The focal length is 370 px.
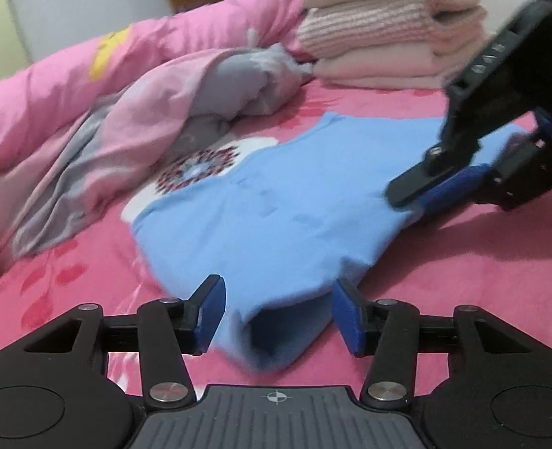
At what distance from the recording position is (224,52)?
528mm

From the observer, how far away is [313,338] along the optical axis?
18.5 centimetres

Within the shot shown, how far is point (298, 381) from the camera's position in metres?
0.170

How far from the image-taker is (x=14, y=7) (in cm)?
169.3

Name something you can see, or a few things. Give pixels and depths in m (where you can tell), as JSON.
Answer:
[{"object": "bunched quilt", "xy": [89, 130], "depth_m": 0.509}, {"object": "pink bed", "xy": [498, 293], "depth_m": 0.166}, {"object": "blue garment", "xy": [277, 208]}]

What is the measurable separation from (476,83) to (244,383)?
0.621 ft

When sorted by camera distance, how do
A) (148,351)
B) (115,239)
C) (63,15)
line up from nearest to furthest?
1. (148,351)
2. (115,239)
3. (63,15)

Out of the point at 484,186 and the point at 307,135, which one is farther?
the point at 307,135

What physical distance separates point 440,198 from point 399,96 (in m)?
0.373

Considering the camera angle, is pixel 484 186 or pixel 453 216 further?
pixel 453 216

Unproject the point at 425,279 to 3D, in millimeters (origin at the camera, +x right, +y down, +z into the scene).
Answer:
(84, 32, 195)

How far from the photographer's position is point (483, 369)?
6.4cm

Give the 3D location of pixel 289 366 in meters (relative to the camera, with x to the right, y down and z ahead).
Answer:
(0.007, 0.073, 0.180)

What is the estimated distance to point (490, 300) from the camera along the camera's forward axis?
0.540ft

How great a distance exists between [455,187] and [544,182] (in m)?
0.062

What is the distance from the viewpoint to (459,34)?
47.7 centimetres

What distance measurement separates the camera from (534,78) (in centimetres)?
14.4

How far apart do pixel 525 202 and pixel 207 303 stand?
0.632 ft
